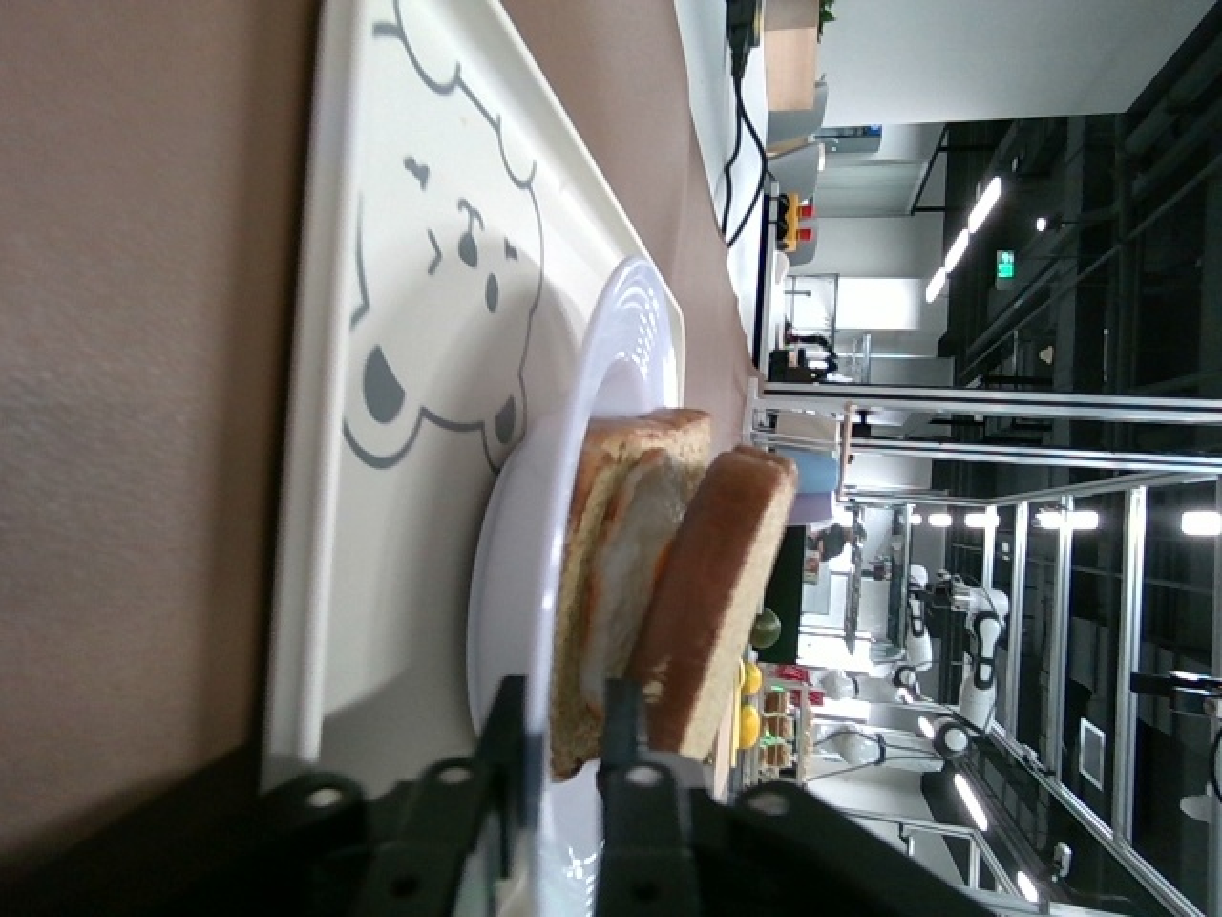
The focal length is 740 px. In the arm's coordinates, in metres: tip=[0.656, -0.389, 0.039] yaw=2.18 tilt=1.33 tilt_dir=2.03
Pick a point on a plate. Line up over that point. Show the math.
Plate: pixel (625, 367)
Where the gripper would land: (401, 723)
Gap right in the picture ≈ 0.083 m
Gap up in the picture ≈ 0.076 m
Picture right, in the arm's axes = (cos(yaw), sin(yaw)) = (cos(2.18), sin(2.18)) = (-0.572, 0.820)
Picture up, in the arm's axes = (-sin(yaw), cos(yaw)) = (-0.820, -0.572)
Move = gap right × picture right + gap up × picture up = 0.083 × (-0.572, 0.820) + 0.076 × (-0.820, -0.572) = (-0.110, 0.025) m
Target = tip + move = (0.656, -0.389) + (-0.110, 0.025) = (0.546, -0.364) m
Length of the move = √((-0.110)² + 0.025²) = 0.113 m
Lined up before moving (within 0.02 m)? 0.113 ≥ 0.02, so no
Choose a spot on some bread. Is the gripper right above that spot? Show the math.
Bread: pixel (680, 430)
Where the gripper would land: (401, 723)
Gap right in the picture ≈ 0.089 m
Gap up in the picture ≈ 0.056 m
Picture right, in the arm's axes = (cos(yaw), sin(yaw)) = (cos(2.18), sin(2.18)) = (-0.572, 0.820)
Picture up, in the arm's axes = (-sin(yaw), cos(yaw)) = (-0.820, -0.572)
Move = gap right × picture right + gap up × picture up = 0.089 × (-0.572, 0.820) + 0.056 × (-0.820, -0.572) = (-0.097, 0.041) m
Target = tip + move = (0.656, -0.389) + (-0.097, 0.041) = (0.559, -0.348) m
Length of the move = √((-0.097)² + 0.041²) = 0.105 m
Lined up (within 0.02 m)? 0.105 ≥ 0.02, so no
